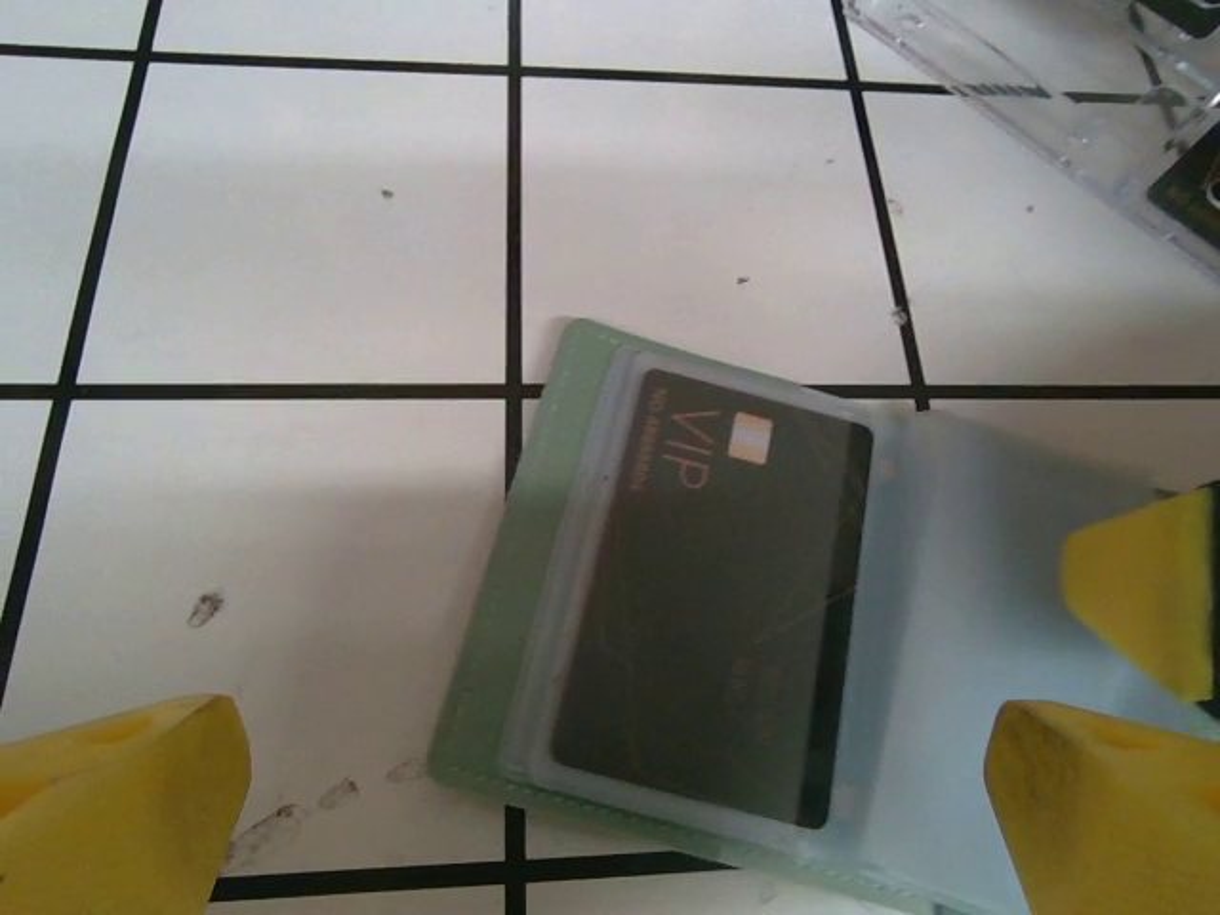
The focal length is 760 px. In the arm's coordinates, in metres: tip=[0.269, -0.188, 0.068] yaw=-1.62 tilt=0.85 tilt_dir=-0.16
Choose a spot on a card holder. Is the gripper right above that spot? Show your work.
Card holder: pixel (492, 710)
Spot straight below the gripper: (577, 747)
Gap right in the picture ≈ -0.016 m
Gap up in the picture ≈ 0.006 m
Picture right, in the arm's axes = (cos(yaw), sin(yaw)) = (cos(-1.62), sin(-1.62)) = (-0.049, -0.999)
Picture up, in the arm's axes = (-sin(yaw), cos(yaw)) = (0.999, -0.049)
Move = gap right × picture right + gap up × picture up = -0.016 × (-0.049, -0.999) + 0.006 × (0.999, -0.049) = (0.007, 0.016) m
Goal = tip + move = (0.269, -0.188) + (0.007, 0.016) = (0.276, -0.172) m
Distance to move = √(0.007² + 0.016²) = 0.017 m
Lined up (within 0.02 m)? 0.017 < 0.02, so yes
